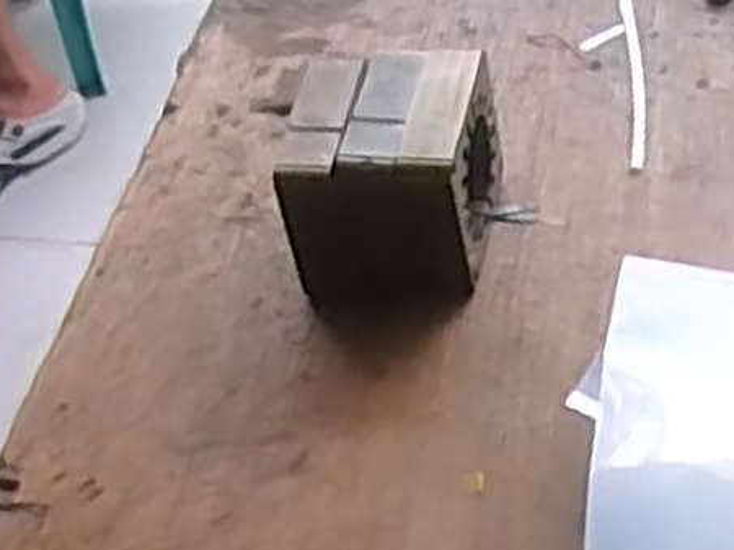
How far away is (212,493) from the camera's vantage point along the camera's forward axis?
471 millimetres

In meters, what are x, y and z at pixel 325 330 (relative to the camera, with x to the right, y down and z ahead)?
(-0.017, 0.023, 0.513)

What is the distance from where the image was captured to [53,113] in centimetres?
160.1

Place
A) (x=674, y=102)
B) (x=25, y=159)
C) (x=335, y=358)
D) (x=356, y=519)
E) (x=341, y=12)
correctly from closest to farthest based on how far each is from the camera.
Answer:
1. (x=356, y=519)
2. (x=335, y=358)
3. (x=674, y=102)
4. (x=341, y=12)
5. (x=25, y=159)

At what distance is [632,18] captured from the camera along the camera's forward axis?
614mm

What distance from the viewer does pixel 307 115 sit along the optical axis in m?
0.48

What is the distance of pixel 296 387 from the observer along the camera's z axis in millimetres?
496

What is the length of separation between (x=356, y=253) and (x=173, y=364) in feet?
0.29

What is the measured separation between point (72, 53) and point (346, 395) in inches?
50.81

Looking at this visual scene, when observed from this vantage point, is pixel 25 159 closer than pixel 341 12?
No

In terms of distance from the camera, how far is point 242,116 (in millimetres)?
604

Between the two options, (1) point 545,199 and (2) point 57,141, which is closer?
(1) point 545,199

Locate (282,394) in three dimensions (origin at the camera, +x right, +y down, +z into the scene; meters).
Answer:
(-0.033, 0.047, 0.495)

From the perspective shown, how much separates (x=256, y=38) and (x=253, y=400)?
23.0 centimetres

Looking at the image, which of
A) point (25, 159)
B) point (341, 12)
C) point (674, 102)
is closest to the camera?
point (674, 102)

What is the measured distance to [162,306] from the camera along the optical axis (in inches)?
20.99

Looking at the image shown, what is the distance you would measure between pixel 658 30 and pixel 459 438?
258mm

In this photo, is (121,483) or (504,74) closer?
(121,483)

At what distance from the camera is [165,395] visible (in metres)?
0.50

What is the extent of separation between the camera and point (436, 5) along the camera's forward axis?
2.127 feet

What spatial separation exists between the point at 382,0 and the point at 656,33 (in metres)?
0.15

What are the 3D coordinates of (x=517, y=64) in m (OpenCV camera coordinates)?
(0.075, -0.105, 0.606)

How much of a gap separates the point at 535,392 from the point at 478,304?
0.161 ft
